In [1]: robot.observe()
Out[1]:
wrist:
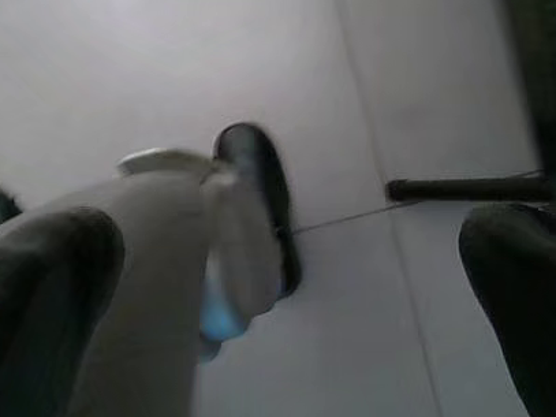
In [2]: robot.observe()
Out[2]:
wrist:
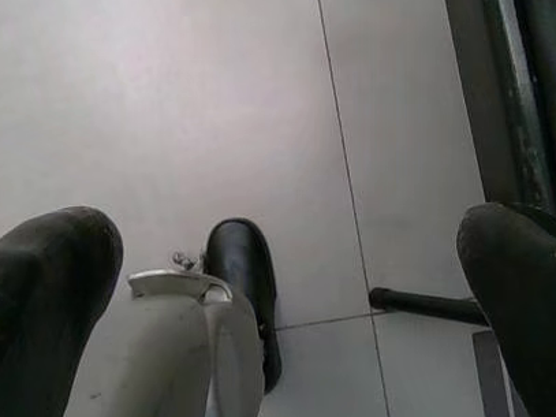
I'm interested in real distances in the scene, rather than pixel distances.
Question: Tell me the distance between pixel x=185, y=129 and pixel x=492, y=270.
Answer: About 553 mm

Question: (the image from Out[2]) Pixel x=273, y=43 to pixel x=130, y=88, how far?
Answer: About 169 mm

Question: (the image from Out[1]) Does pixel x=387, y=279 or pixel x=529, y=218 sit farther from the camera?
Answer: Pixel x=387, y=279

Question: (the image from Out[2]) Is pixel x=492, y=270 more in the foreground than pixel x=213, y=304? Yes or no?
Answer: Yes

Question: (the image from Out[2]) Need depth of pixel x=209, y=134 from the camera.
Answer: About 619 mm

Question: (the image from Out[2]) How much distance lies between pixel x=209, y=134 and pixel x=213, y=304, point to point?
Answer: About 350 mm

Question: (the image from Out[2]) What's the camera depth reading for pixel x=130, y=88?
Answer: About 613 mm

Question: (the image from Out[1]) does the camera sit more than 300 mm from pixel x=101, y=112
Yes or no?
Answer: Yes

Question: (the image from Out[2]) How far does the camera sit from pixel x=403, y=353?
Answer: About 645 mm

